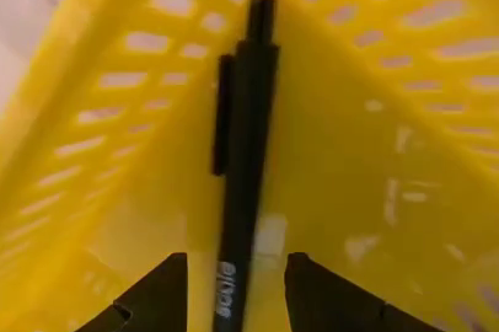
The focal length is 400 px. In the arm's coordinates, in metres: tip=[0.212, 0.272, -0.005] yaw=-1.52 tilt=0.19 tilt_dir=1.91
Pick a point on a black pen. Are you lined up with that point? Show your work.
Black pen: pixel (241, 172)
Going straight down, the gripper lands at: (241, 268)
Gap right in the picture ≈ -0.001 m
Gap up in the picture ≈ 0.027 m
Picture right, in the arm's axes = (cos(yaw), sin(yaw)) = (cos(-1.52), sin(-1.52)) = (0.051, -0.999)
Picture up, in the arm's axes = (-sin(yaw), cos(yaw)) = (0.999, 0.051)
Move = gap right × picture right + gap up × picture up = -0.001 × (0.051, -0.999) + 0.027 × (0.999, 0.051) = (0.027, 0.002) m
Target = tip + move = (0.212, 0.272) + (0.027, 0.002) = (0.239, 0.274) m
Distance to move = √(0.027² + 0.002²) = 0.027 m
Lined up (within 0.02 m)? 0.027 ≥ 0.02, so no
